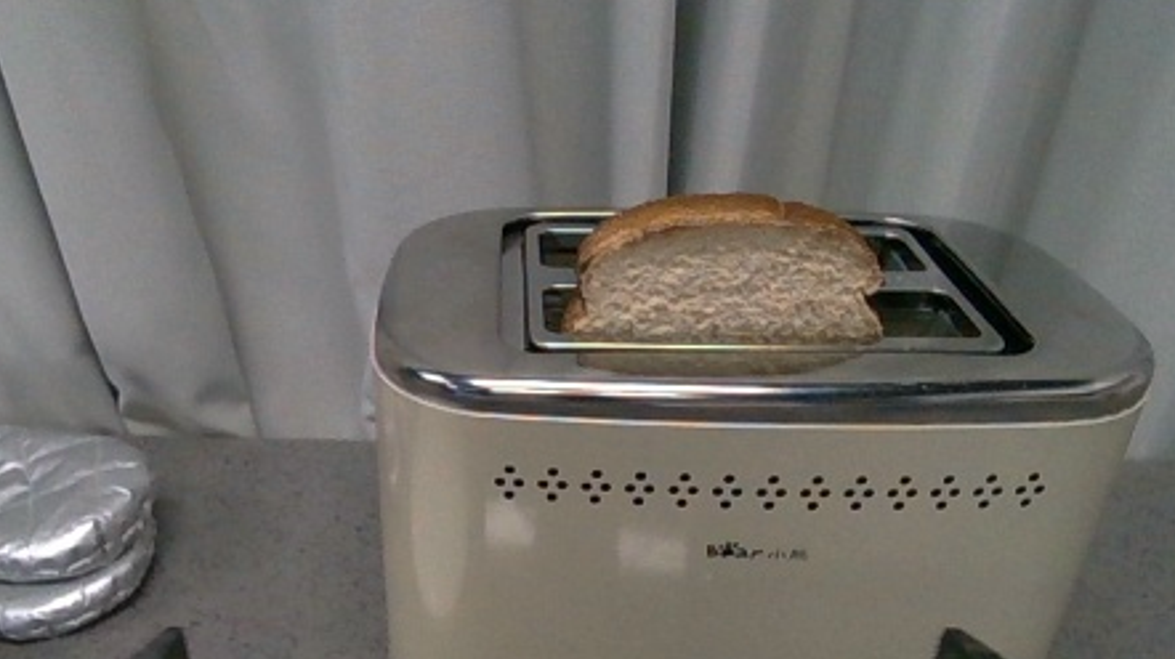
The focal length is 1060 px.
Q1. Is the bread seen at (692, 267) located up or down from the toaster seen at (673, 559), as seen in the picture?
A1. up

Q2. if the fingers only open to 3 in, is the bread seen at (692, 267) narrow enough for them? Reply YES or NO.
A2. YES

